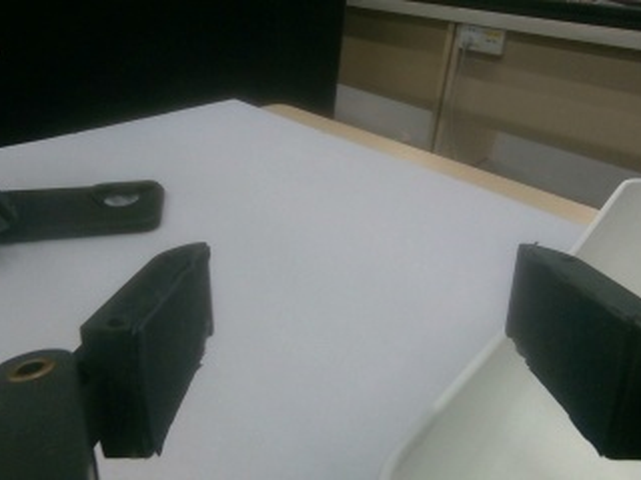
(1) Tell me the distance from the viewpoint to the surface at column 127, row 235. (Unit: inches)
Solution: Maybe 14.0 in.
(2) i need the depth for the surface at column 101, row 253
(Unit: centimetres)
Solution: Close to 33.4 cm.
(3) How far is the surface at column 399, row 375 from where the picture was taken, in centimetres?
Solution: Approximately 24.7 cm.
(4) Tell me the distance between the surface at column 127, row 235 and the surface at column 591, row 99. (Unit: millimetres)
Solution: Approximately 1570 mm.
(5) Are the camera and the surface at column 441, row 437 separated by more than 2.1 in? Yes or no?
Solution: yes
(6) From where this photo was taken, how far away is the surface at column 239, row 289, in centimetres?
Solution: Roughly 30.5 cm from the viewpoint.
